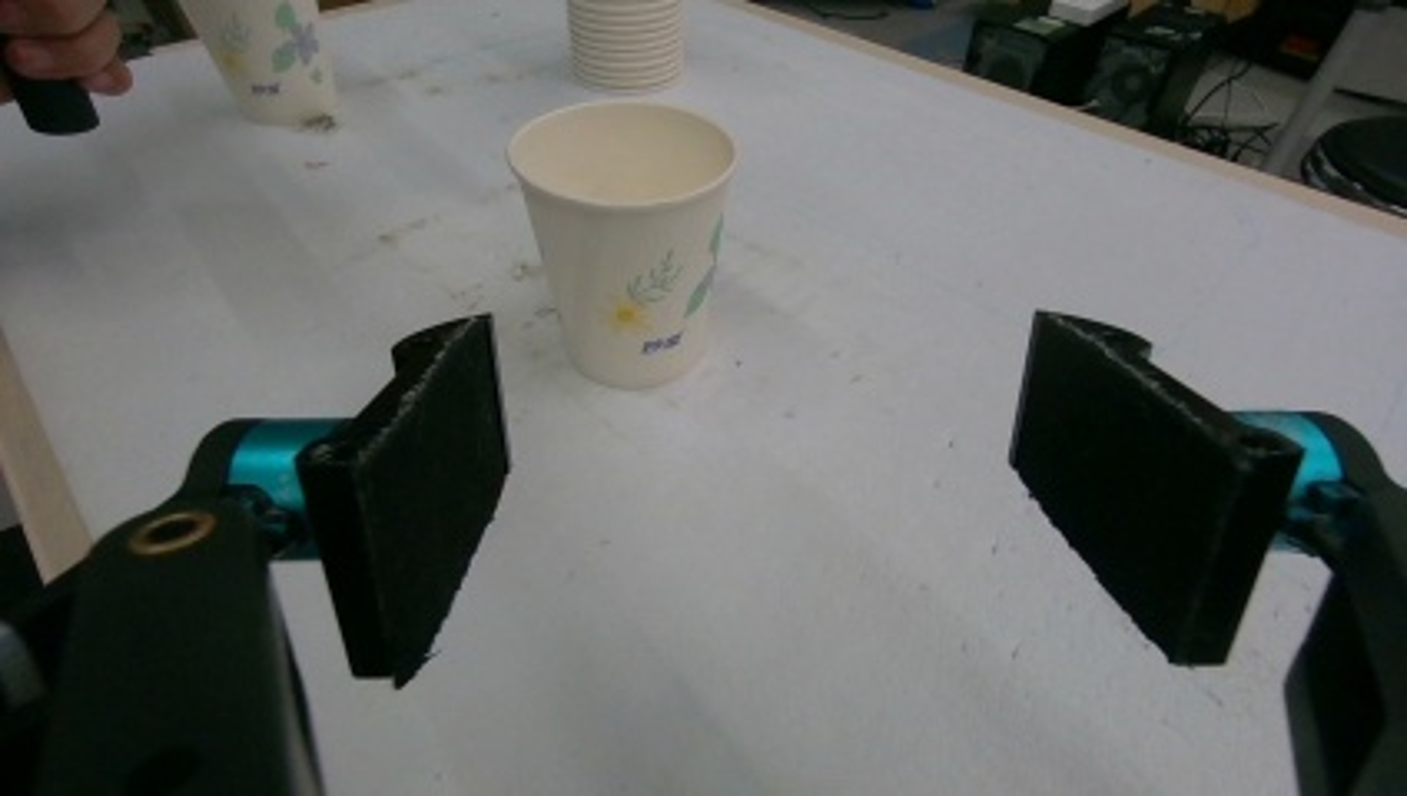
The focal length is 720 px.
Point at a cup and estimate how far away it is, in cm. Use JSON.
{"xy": [622, 164], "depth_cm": 25.8}
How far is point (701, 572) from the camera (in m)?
0.211
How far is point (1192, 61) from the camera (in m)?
1.496
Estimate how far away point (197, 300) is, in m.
0.298
